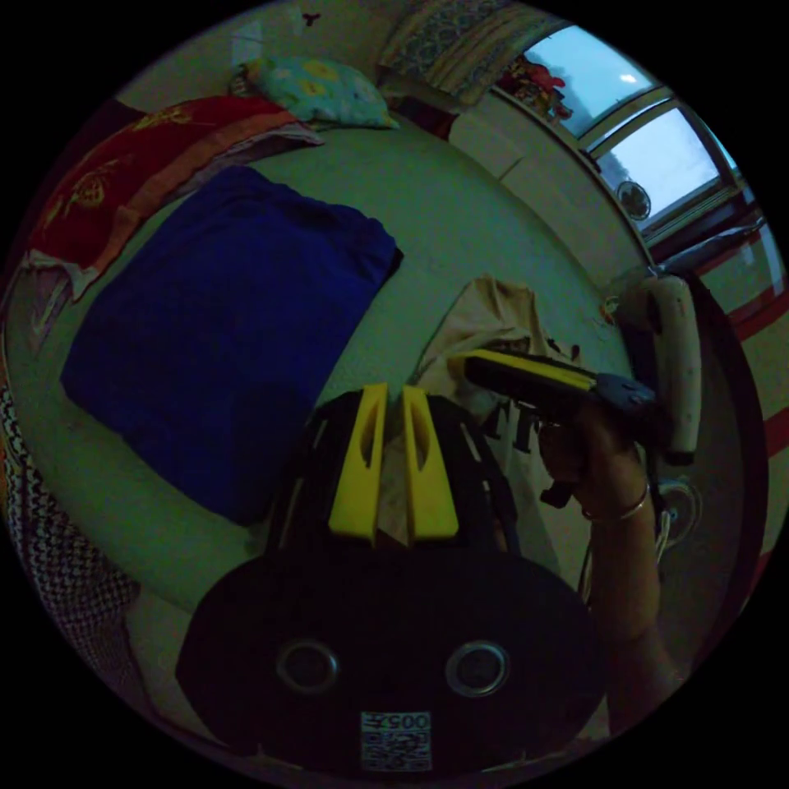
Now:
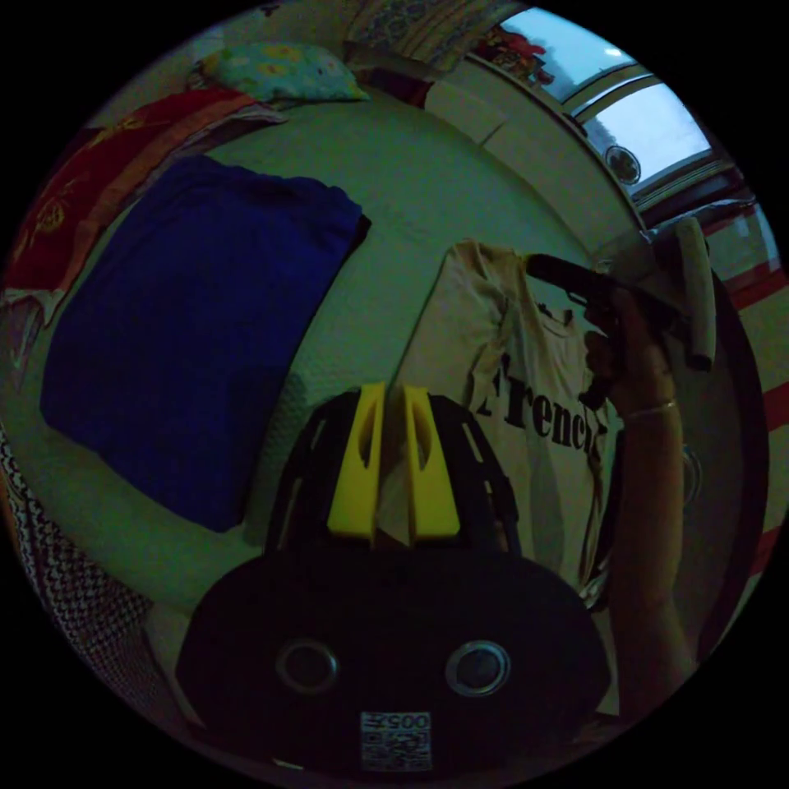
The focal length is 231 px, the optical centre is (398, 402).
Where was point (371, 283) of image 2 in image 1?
[400, 312]
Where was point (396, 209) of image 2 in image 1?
[423, 243]
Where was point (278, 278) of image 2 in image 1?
[320, 298]
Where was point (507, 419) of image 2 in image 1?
[515, 444]
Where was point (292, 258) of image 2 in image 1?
[333, 282]
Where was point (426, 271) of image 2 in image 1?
[448, 304]
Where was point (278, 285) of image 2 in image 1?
[320, 305]
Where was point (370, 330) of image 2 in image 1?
[397, 355]
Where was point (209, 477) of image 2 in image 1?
[239, 473]
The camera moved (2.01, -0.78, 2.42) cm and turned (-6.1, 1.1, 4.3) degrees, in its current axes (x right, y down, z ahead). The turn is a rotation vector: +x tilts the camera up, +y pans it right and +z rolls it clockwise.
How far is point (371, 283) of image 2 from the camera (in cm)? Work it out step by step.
Same point in image 1: (400, 312)
Lens distortion: too large to triangulate
Depth by eye ~ 26.7 cm
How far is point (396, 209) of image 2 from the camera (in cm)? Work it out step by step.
Same point in image 1: (423, 243)
Lens distortion: too large to triangulate
Depth by eye ~ 31.3 cm
